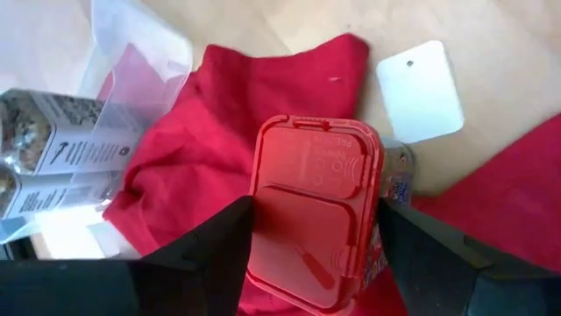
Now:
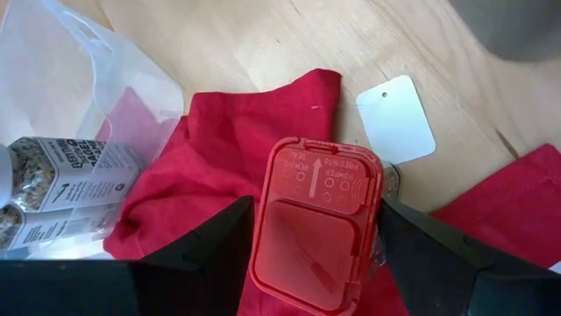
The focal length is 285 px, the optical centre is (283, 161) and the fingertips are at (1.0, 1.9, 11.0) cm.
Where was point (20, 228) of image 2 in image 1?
[15, 194]
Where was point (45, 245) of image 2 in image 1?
[44, 215]
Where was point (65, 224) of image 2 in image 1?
[65, 192]
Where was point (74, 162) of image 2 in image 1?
[73, 119]
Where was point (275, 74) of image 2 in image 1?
[303, 30]
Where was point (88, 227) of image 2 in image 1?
[90, 198]
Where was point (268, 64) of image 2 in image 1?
[294, 17]
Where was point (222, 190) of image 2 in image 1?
[231, 163]
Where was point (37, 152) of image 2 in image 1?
[29, 105]
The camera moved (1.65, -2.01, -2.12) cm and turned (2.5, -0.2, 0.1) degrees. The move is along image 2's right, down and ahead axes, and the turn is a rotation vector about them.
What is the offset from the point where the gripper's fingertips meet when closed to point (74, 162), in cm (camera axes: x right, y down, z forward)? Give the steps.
In image 1: (73, 119)
Lens distortion: small
With the camera's turn undone = (73, 119) rotated by (-2.5, 0.2, -0.1) degrees = (76, 132)
Shift in y = 132 − 162 = -30 px
Pixels from centre = 132 − 161 = -29 px
Depth = (focal length × move down − pixels from centre × move ahead) / shift = (285 × (-2.01) − (-29) × (-2.12)) / (-30) = (-572.85 − 61.48) / (-30) = -634.33 / (-30) = 21.1 cm
Right of the camera = (x − centre x) × depth / focal length = (74 − 283) × 21.1 / 285 = -15.5 cm
Down from the camera = (y − centre y) × depth / focal length = (162 − 161) × 21.1 / 285 = 0.1 cm
From the fingertips = (right, down, depth) − fingertips = (-15.5, 0.1, 21.1) − (1.0, 1.9, 11.0) = (-16.5, -1.8, 10.1) cm
Would closing now pinch that exact spot? no
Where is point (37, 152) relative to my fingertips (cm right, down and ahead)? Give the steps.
In image 1: (29, 105)
Lens distortion: small
With the camera's turn undone = (29, 105) rotated by (-2.5, 0.2, -0.1) degrees = (33, 118)
Shift in y = 118 − 152 = -34 px
Pixels from centre = 118 − 161 = -43 px
Depth = (focal length × move down − pixels from centre × move ahead) / shift = (285 × (-2.01) − (-43) × (-2.12)) / (-34) = (-572.85 − 91.16) / (-34) = -664.01 / (-34) = 19.5 cm
Right of the camera ≈ -17.1 cm
Down from the camera ≈ -0.6 cm
From the fingertips = (right, down, depth) − fingertips = (-17.1, -0.6, 19.5) − (1.0, 1.9, 11.0) = (-18.1, -2.5, 8.5) cm
Would closing now pinch that exact spot? no
